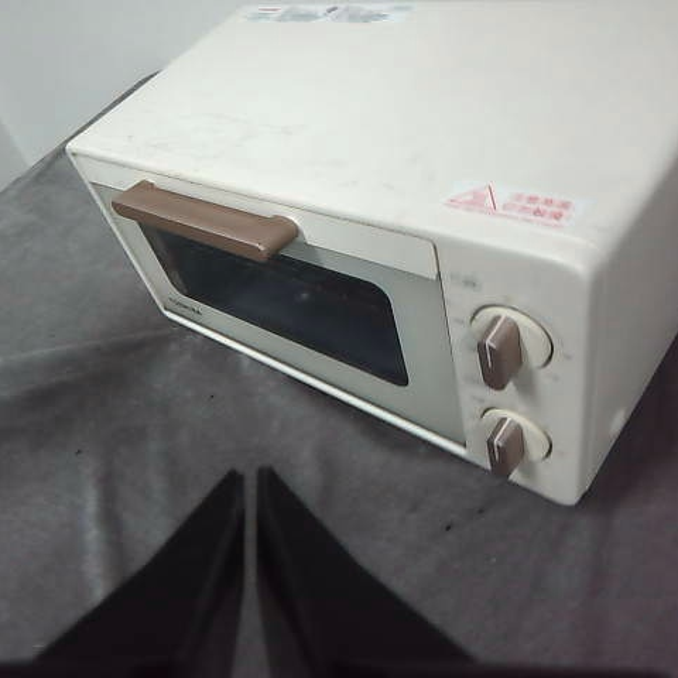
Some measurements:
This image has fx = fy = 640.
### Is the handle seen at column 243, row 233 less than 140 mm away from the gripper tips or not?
no

